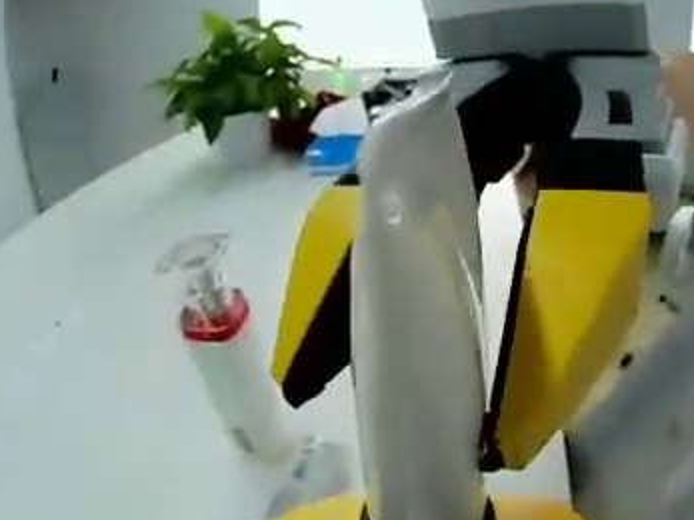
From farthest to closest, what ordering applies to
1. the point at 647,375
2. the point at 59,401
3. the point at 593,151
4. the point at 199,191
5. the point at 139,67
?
the point at 139,67, the point at 199,191, the point at 59,401, the point at 647,375, the point at 593,151

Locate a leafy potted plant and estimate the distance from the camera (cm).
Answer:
(249, 73), 86.2 cm

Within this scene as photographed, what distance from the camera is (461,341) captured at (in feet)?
0.22

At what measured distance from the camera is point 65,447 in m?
0.30

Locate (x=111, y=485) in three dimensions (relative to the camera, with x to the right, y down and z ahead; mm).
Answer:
(-198, 167, 265)

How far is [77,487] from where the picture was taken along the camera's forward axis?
0.26m

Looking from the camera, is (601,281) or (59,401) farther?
(59,401)

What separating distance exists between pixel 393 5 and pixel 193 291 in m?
2.17

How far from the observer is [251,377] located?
24.4cm

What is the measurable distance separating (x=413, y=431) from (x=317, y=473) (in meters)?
0.21

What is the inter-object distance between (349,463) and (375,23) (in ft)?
7.18

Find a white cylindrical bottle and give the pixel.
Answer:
(233, 353)

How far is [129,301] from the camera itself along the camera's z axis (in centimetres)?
50.0

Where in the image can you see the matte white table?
[33, 423]

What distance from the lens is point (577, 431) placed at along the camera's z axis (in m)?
0.27

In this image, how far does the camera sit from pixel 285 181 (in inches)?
32.86

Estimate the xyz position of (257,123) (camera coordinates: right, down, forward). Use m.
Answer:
(-0.210, -0.311, 0.914)

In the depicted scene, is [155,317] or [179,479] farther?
[155,317]

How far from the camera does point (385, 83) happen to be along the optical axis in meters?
1.35

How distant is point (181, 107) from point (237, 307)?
80.1 cm
